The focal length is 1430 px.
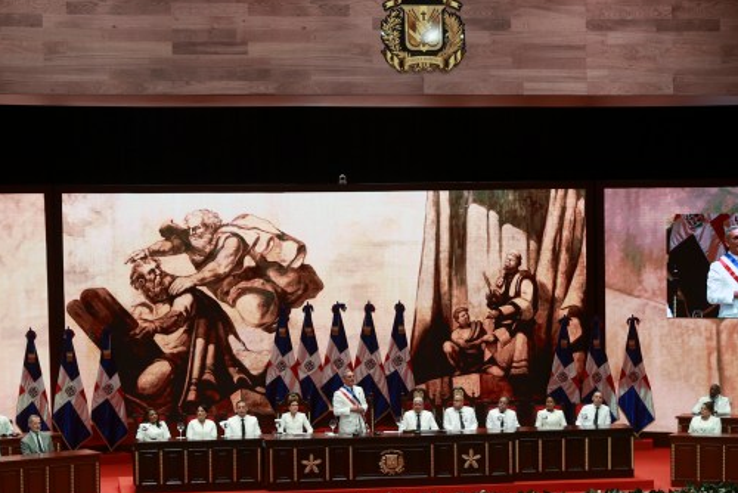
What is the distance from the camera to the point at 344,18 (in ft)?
55.9

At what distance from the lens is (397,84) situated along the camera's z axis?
17.1 meters

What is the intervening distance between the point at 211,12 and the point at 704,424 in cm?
800

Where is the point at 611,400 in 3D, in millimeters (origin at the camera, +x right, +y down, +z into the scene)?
(3305, 2098, 19380)

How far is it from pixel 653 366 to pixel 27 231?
9467mm

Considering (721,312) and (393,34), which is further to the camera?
(721,312)

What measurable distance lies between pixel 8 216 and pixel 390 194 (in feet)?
18.2

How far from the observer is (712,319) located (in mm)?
21431

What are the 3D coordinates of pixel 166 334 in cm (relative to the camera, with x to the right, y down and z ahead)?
(-298, 129, 2106)

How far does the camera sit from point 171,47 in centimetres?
1684

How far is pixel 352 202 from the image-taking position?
844 inches

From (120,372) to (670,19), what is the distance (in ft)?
30.3

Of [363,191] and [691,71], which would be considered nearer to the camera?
[691,71]

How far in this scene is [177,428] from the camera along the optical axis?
19.8 metres

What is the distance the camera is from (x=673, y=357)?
70.8 ft

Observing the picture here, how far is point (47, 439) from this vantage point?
17487 mm

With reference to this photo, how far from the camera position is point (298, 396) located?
19320 millimetres

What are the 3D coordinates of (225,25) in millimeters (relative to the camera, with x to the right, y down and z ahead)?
(-1681, -2575, 16907)

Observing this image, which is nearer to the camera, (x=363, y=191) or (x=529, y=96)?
(x=529, y=96)

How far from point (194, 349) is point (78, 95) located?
5.50m

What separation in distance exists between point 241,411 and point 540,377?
17.6 ft
